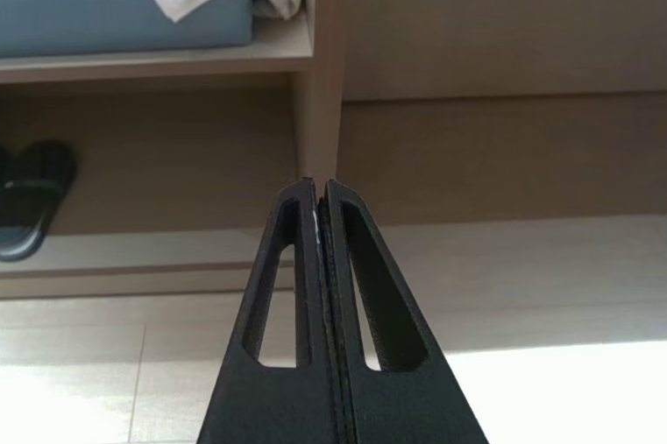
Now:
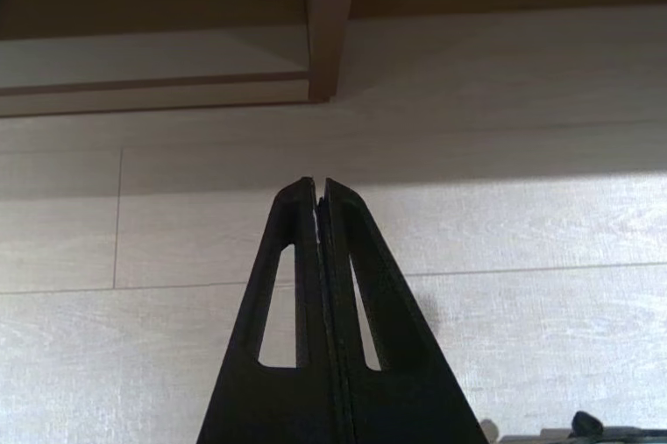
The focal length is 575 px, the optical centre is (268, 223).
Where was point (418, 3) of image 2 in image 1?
[390, 216]
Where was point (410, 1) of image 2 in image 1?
[384, 214]
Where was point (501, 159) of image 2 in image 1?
[469, 334]
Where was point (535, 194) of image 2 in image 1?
[501, 363]
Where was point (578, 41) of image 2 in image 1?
[522, 243]
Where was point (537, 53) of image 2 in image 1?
[489, 252]
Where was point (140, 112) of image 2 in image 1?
[164, 295]
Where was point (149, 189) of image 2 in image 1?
[167, 357]
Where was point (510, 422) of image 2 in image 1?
out of view
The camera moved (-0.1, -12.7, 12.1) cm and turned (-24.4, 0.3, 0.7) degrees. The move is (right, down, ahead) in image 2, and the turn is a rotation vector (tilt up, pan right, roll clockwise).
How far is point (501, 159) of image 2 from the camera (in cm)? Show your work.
In image 1: (469, 334)
Lens distortion: small
With the camera's turn undone = (469, 334) rotated by (24.4, -0.3, -0.7) degrees = (468, 83)
Disparity in y = 83 − 159 = -76 px
Pixels from centre = 83 − 223 = -140 px
Depth = (focal length × move down − pixels from centre × move ahead) / disparity = (575 × (-12.7) − (-140) × 12.1) / (-76) = (-7302.5 − (-1694)) / (-76) = -5608.5 / (-76) = 73.8 cm
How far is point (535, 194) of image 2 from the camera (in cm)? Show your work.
In image 1: (501, 363)
Lens distortion: small
With the camera's turn undone = (501, 363) rotated by (24.4, -0.3, -0.7) degrees = (495, 111)
Disparity in y = 111 − 194 = -83 px
Pixels from centre = 111 − 223 = -112 px
Depth = (focal length × move down − pixels from centre × move ahead) / disparity = (575 × (-12.7) − (-112) × 12.1) / (-83) = (-7302.5 − (-1355.2)) / (-83) = -5947.3 / (-83) = 71.7 cm
